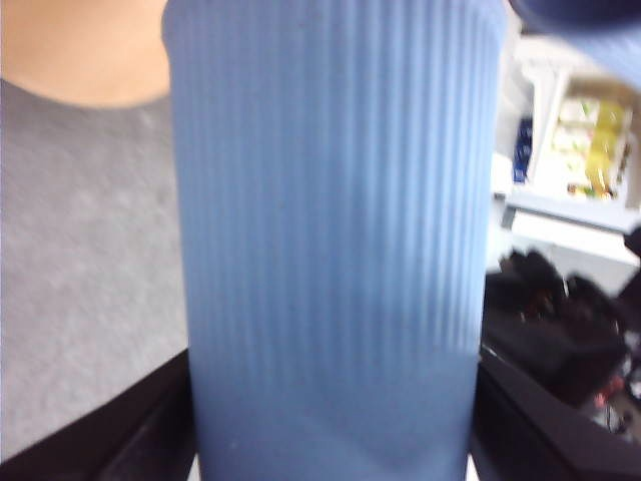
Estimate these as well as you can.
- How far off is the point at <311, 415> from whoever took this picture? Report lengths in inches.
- 3.0 inches
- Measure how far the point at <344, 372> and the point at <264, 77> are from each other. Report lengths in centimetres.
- 4.8 centimetres
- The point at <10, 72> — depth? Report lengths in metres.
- 0.170 metres
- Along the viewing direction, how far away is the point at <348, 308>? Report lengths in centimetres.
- 7.3 centimetres
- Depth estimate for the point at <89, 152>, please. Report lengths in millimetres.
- 210 millimetres
